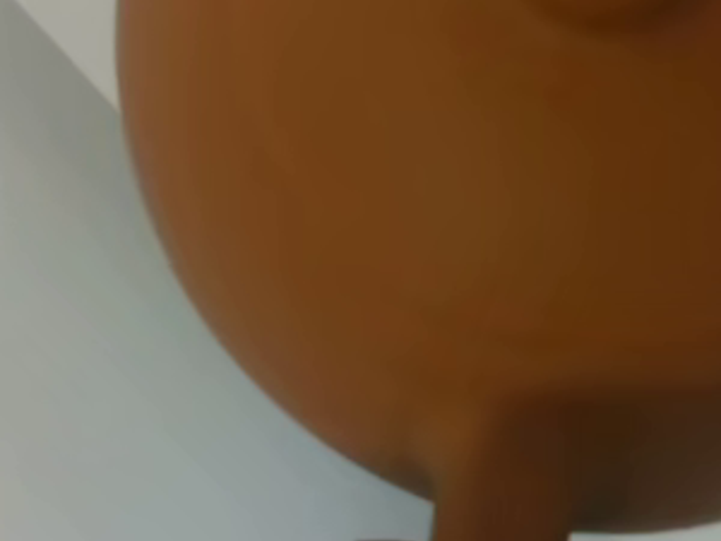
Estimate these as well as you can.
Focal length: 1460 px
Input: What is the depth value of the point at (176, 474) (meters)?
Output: 0.486
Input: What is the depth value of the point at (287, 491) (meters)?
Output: 0.487
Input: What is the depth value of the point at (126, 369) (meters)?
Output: 0.491
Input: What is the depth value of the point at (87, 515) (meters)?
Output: 0.479
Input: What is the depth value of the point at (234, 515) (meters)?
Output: 0.484
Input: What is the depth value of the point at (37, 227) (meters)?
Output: 0.501
